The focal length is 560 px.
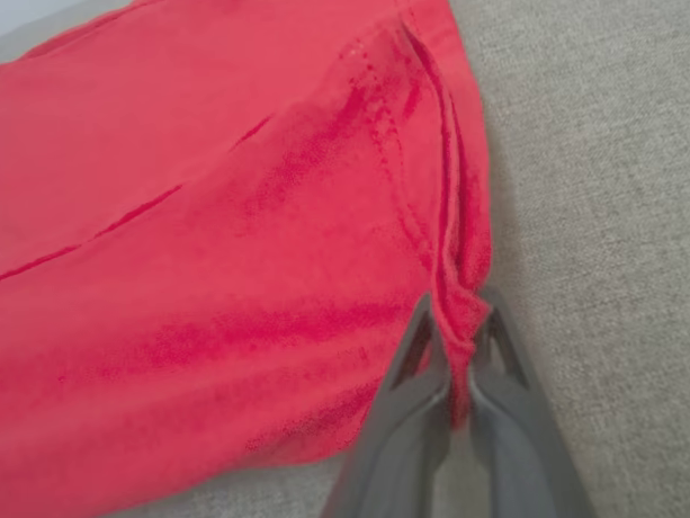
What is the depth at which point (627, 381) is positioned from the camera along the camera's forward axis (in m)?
0.095

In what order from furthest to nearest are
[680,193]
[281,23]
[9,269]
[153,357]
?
[281,23]
[9,269]
[153,357]
[680,193]

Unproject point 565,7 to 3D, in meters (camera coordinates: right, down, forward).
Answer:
(0.064, -0.074, 0.151)

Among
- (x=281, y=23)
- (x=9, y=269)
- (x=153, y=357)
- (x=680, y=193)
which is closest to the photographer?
(x=680, y=193)

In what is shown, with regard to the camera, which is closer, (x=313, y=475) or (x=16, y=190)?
(x=313, y=475)

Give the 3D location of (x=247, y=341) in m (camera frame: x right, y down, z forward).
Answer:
(-0.020, 0.018, 0.128)

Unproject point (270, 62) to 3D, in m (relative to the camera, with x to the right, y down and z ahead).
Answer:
(-0.023, -0.063, 0.187)

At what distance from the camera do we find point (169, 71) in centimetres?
20.5

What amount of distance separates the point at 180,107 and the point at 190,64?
2.2cm

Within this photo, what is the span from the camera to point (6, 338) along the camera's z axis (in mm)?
146

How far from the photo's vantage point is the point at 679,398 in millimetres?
89

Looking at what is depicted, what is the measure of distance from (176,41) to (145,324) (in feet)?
0.403

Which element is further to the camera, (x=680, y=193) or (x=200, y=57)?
(x=200, y=57)

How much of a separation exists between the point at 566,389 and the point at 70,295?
118mm

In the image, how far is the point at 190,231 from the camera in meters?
0.150

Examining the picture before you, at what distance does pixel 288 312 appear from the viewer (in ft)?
0.410

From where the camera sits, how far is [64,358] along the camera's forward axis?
0.140m

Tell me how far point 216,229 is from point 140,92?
0.271 feet

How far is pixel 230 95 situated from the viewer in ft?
0.611

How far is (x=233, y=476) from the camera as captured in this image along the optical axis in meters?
0.118

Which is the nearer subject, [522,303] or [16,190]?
[522,303]

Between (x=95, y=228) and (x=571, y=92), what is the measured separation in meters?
0.130

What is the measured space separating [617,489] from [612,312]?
33mm
